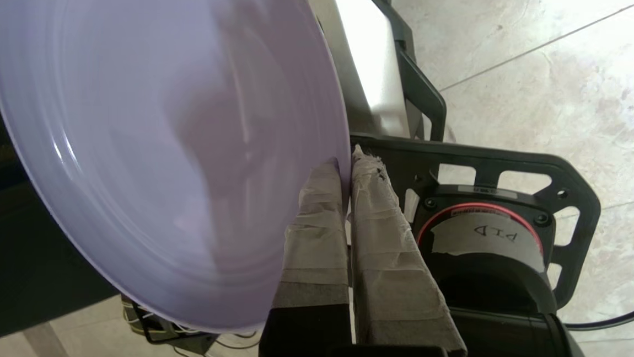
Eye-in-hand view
| the tiled floor @ 568,85 depth value | 59.7 centimetres |
| point 70,57 depth value | 18.5 centimetres |
| point 22,348 depth value | 238.7 centimetres |
| point 113,62 depth value | 19.0 centimetres |
| point 116,92 depth value | 19.8 centimetres |
| point 170,168 depth value | 21.2 centimetres |
